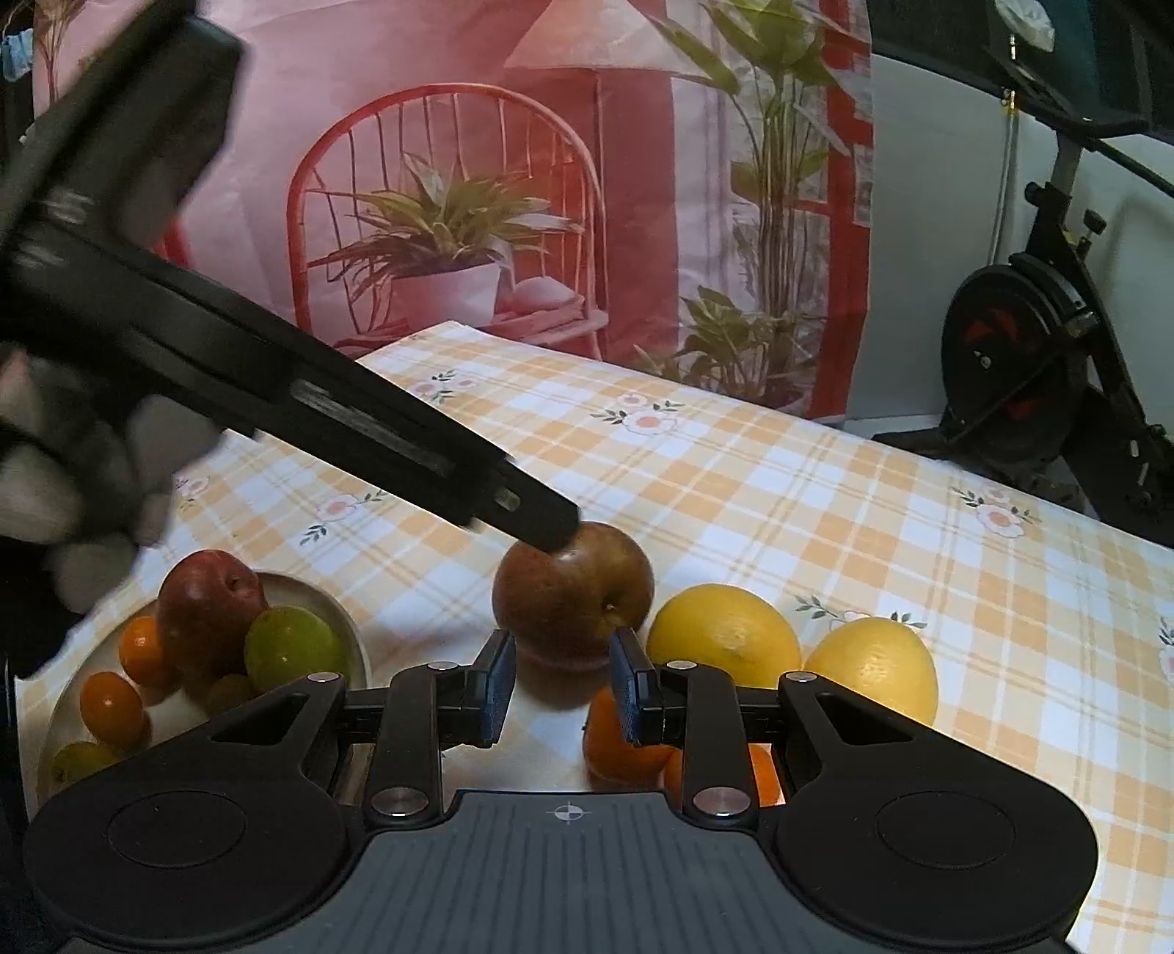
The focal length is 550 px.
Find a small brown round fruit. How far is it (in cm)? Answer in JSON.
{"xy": [564, 604], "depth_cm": 20.2}
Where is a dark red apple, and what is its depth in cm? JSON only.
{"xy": [210, 597], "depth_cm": 20.5}
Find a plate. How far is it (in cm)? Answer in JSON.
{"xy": [173, 710], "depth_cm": 21.2}
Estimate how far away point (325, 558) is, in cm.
30.8
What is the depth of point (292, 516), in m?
0.345
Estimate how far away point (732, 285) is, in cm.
76.1
